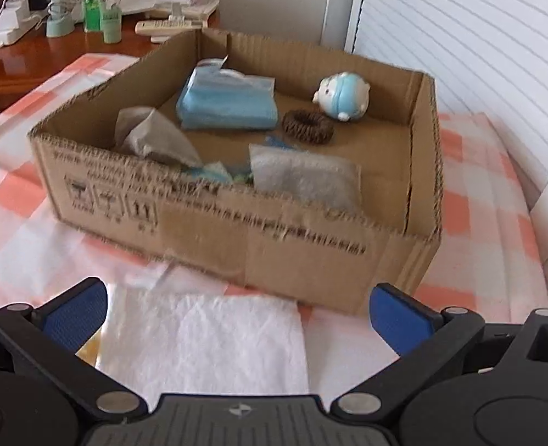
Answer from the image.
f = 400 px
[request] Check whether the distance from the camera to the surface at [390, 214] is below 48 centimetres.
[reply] yes
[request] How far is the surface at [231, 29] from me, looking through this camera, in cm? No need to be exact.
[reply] That's 94 centimetres.
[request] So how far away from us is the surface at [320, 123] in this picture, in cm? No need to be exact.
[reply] Maybe 36 centimetres.
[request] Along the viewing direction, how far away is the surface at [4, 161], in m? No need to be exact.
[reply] 0.32 metres from the camera.
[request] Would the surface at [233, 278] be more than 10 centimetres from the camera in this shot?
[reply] yes
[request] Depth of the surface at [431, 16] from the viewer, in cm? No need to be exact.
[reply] Close to 58 centimetres.
